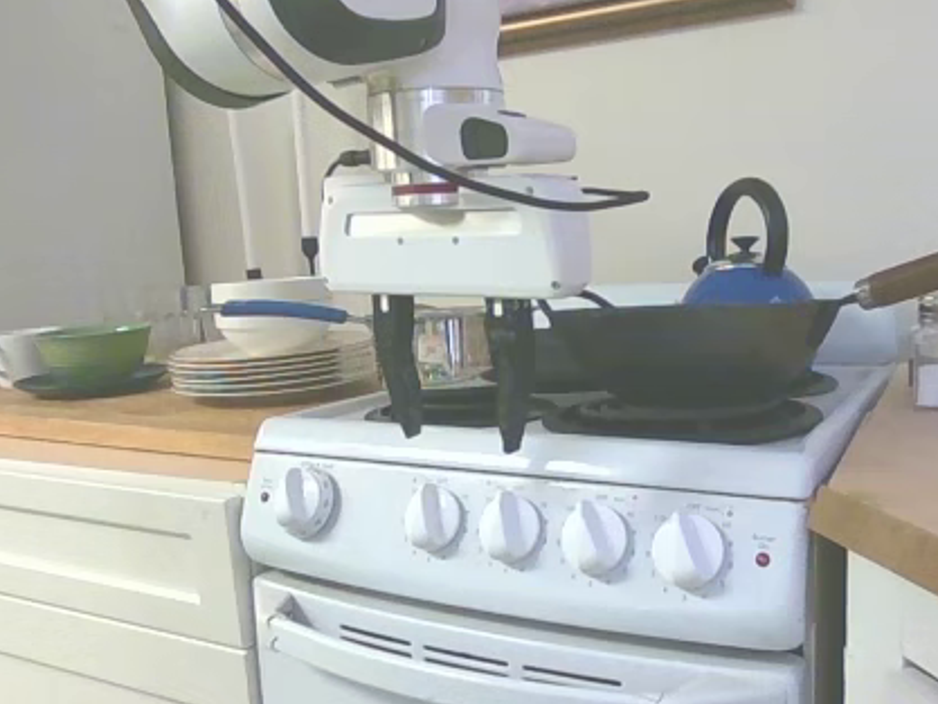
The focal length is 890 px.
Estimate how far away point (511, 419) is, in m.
0.570
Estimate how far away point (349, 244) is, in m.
0.601
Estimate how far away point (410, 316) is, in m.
0.613
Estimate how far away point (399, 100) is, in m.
0.526
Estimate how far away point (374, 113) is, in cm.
54.0
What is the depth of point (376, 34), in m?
0.464
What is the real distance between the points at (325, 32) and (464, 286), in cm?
17.1
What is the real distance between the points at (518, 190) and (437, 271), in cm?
8.3
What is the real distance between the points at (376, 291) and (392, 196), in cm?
7.0
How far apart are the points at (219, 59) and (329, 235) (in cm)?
14.3
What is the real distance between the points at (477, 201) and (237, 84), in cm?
15.4
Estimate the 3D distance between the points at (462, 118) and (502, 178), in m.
0.042
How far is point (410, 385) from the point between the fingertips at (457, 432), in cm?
4.9
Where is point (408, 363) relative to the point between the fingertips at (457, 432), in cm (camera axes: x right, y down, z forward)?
-3.5, -4.7, 1.3
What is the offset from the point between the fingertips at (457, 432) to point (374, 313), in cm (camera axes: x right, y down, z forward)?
-5.7, -8.1, 0.8
